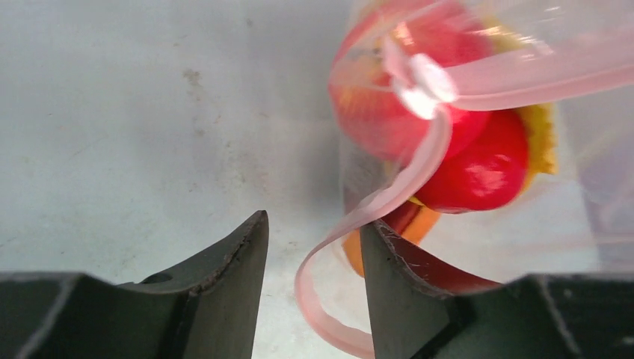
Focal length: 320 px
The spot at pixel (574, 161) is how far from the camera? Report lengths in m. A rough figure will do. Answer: 0.55 meters.
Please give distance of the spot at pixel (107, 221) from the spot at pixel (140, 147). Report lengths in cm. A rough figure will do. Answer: 5 centimeters.
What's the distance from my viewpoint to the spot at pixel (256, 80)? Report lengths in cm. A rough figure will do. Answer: 25 centimeters.
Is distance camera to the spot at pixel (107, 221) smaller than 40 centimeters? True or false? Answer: True.
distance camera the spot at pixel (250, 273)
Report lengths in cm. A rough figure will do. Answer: 11 centimeters.
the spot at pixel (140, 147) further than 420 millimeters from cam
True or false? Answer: False.
